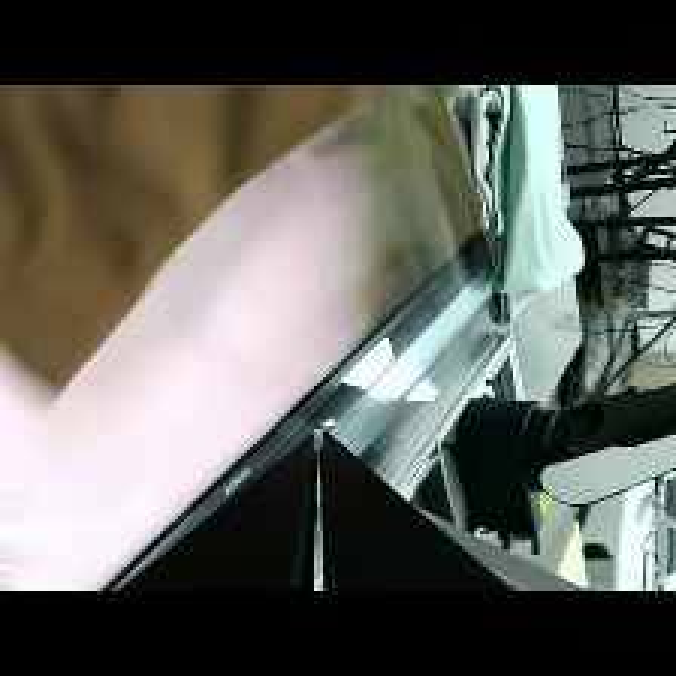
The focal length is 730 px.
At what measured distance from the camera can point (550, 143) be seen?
87.0 centimetres

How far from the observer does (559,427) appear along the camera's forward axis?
27.93 inches

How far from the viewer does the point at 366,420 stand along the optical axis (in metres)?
0.639

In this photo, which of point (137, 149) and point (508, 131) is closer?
point (137, 149)

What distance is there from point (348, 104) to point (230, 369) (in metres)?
0.258

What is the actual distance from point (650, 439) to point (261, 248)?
15.11 inches

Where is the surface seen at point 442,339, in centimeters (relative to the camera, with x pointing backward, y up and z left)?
(-75.9, 1.1, -13.3)

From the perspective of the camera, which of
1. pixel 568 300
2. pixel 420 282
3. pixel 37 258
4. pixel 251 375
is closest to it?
pixel 37 258

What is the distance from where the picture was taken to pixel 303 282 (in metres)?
0.554

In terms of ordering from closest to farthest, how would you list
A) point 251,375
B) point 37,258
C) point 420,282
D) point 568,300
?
1. point 37,258
2. point 251,375
3. point 420,282
4. point 568,300

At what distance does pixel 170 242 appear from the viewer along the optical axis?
17.27 inches

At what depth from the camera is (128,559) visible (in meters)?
0.419

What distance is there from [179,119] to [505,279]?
51.5 cm

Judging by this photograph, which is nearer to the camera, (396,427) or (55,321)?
(55,321)

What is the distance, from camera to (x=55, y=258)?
0.373m

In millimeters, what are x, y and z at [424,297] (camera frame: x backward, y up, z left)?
(-726, 53, -109)

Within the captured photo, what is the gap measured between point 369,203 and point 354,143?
5.4cm

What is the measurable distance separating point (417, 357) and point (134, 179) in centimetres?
38.0

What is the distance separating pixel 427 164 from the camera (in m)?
0.725

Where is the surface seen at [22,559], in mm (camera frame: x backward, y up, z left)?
(-362, -105, 146)

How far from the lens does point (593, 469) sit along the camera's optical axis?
671 mm

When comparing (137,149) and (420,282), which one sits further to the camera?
(420,282)

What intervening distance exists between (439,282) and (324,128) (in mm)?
244
